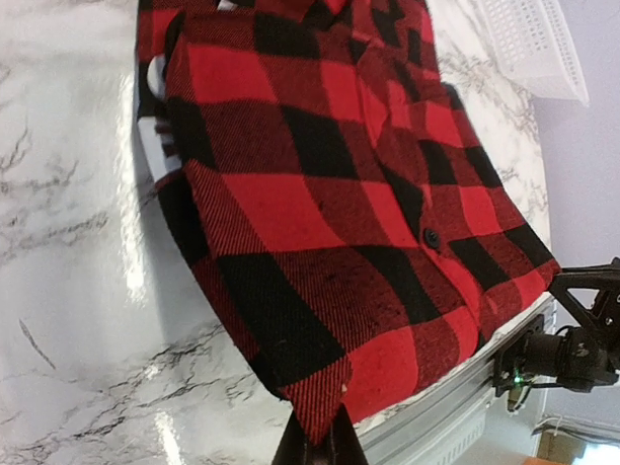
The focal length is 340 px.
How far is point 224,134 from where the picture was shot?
0.467ft

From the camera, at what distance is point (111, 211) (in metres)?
0.145

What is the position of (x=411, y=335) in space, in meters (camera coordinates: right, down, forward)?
(0.038, 0.038, 0.120)

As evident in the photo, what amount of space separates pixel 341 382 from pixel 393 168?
0.468ft

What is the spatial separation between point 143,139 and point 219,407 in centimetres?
14.8

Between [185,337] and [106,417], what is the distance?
62mm

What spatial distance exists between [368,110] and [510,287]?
14.6cm

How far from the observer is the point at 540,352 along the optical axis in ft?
1.249

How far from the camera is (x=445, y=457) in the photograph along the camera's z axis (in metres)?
0.304

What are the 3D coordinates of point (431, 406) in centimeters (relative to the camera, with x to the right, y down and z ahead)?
(11.5, 16.6, 28.4)

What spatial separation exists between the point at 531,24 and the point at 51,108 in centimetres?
52.2

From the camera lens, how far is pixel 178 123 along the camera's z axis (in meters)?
0.134

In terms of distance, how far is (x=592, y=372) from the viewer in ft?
0.993

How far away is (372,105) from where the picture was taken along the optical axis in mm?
206

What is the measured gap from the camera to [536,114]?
0.531 metres

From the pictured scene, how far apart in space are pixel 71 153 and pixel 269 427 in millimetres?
189

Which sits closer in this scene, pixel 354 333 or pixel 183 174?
pixel 354 333

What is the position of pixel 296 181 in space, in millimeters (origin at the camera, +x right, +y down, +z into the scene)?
(-6, -23, 151)

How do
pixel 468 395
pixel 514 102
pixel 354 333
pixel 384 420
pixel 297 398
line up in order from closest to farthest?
pixel 297 398
pixel 354 333
pixel 384 420
pixel 468 395
pixel 514 102

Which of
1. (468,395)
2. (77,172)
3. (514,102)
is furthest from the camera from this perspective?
(514,102)

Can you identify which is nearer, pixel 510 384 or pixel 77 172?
pixel 77 172

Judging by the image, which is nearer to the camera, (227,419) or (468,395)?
(227,419)

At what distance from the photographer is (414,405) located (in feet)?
0.880
